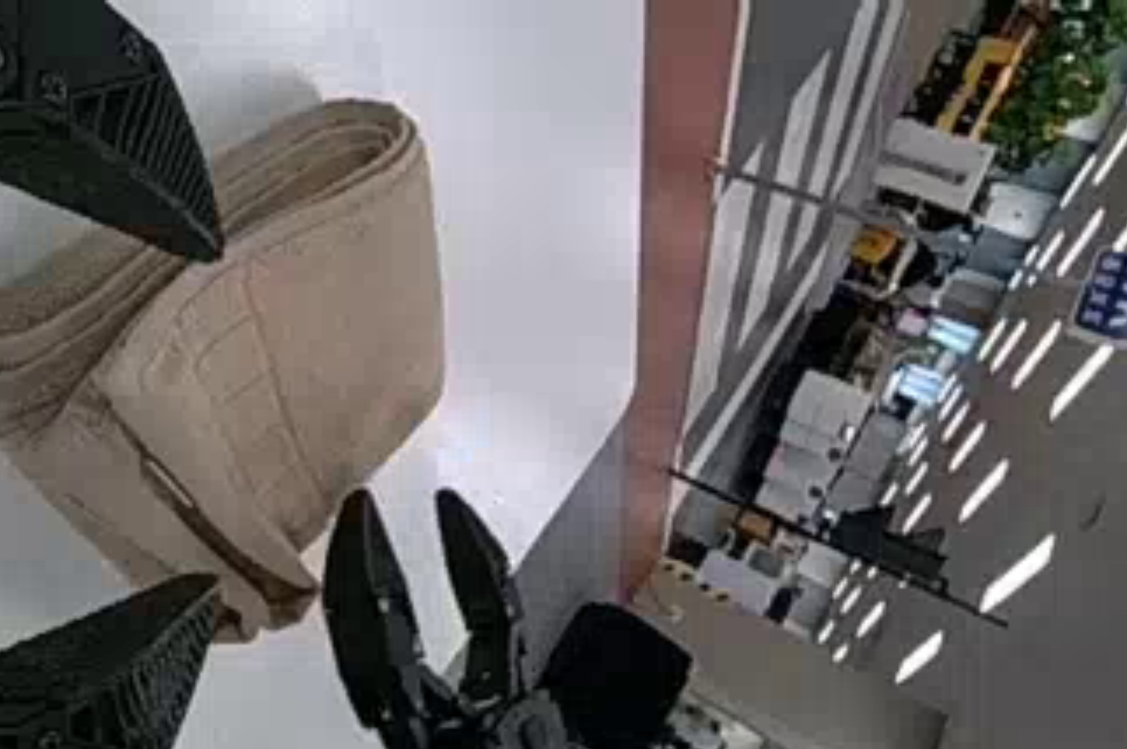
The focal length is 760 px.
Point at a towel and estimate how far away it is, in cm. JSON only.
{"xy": [194, 393], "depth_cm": 28.3}
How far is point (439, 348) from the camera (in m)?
0.411
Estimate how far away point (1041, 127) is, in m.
7.392
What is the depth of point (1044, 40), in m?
7.760
